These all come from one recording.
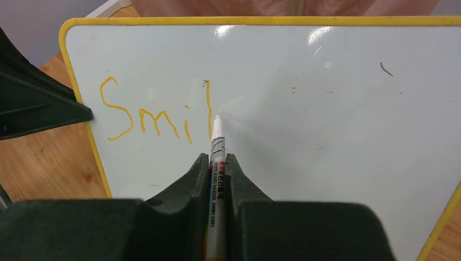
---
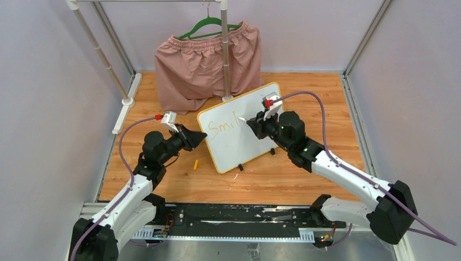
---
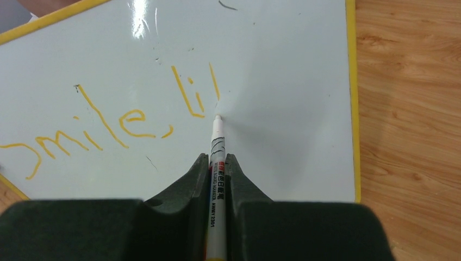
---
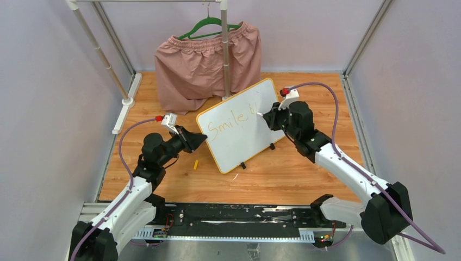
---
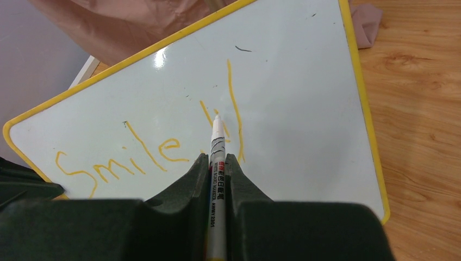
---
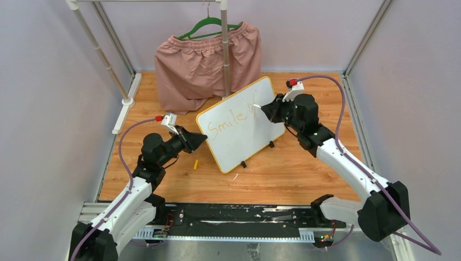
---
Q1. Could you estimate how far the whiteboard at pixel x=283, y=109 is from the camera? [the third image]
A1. About 0.184 metres.

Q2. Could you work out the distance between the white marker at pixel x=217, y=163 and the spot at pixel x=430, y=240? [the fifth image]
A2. Around 0.291 metres, point to point.

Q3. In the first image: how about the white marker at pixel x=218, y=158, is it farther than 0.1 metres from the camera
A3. Yep

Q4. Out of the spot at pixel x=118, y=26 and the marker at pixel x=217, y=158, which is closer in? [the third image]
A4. It's the marker at pixel x=217, y=158.

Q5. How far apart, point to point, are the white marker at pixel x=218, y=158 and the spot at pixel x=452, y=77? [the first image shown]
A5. Close to 0.161 metres.

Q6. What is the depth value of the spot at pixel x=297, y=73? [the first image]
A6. 0.172 metres from the camera.

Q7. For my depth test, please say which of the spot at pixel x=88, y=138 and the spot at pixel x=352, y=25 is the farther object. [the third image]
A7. I think the spot at pixel x=88, y=138.

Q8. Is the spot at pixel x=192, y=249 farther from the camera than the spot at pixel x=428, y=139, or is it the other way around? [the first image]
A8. The spot at pixel x=428, y=139 is further.

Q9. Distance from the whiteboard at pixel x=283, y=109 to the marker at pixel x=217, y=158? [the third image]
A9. 0.080 metres

